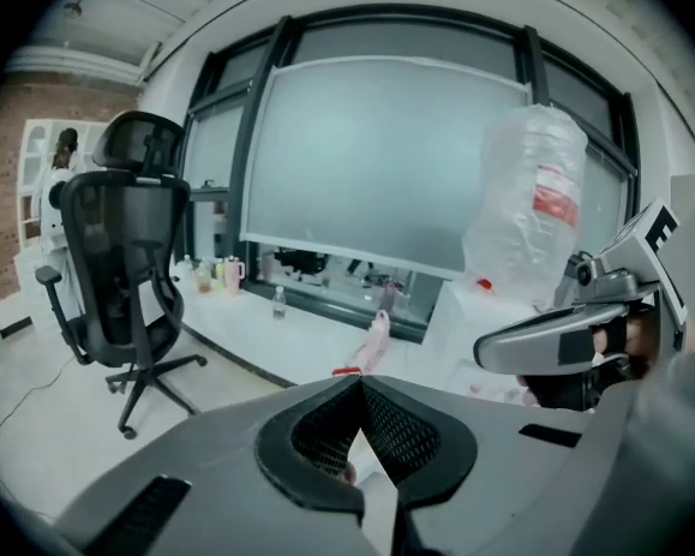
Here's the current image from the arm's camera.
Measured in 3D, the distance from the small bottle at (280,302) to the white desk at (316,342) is 27.2 cm.
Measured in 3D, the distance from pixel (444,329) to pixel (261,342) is 89.4 cm.
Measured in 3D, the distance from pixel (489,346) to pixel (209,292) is 148.1 cm.
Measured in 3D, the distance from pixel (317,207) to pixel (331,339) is 74.0 cm.
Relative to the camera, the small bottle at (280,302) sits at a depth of 86.6 cm.
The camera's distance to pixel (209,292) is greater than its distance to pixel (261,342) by 21.2 cm.
